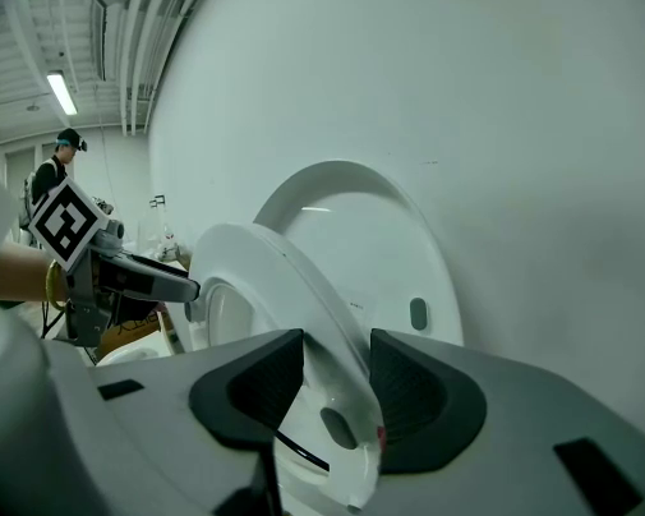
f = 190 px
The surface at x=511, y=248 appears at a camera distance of 18.1 centimetres.
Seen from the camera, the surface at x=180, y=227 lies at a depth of 121.8 centimetres.
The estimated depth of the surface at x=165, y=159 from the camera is 140.5 centimetres.
